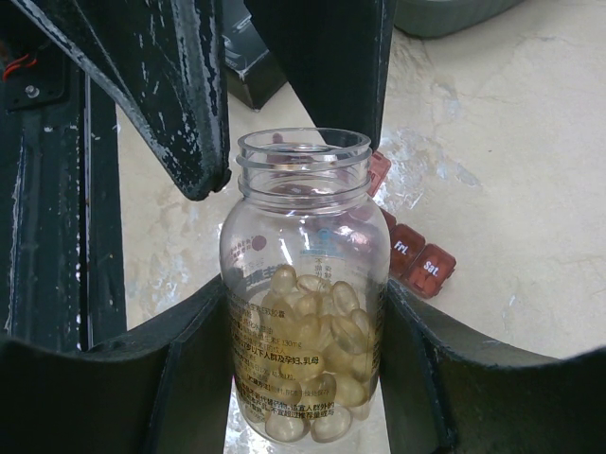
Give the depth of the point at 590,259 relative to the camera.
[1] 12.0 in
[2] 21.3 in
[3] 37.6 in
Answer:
[1] 12.0 in
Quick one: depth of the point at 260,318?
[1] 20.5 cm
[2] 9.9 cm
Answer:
[2] 9.9 cm
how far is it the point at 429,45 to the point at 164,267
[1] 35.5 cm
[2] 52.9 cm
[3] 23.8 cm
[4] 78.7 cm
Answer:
[1] 35.5 cm
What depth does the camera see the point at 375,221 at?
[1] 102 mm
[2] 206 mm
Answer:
[1] 102 mm
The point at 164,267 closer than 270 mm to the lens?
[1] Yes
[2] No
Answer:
[2] No
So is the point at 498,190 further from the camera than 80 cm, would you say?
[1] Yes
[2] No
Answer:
[2] No
